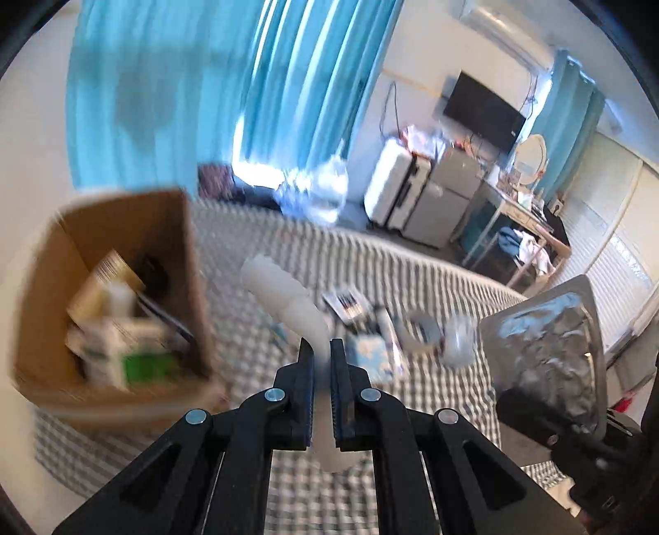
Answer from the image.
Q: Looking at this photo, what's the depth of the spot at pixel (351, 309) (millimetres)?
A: Its depth is about 407 millimetres.
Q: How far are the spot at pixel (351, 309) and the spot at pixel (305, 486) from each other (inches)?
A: About 10.8 inches apart.
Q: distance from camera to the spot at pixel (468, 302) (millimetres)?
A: It's roughly 477 millimetres from the lens.
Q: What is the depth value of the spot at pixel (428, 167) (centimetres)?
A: Close to 144.5 centimetres.
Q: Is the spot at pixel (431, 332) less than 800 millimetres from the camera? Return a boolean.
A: true
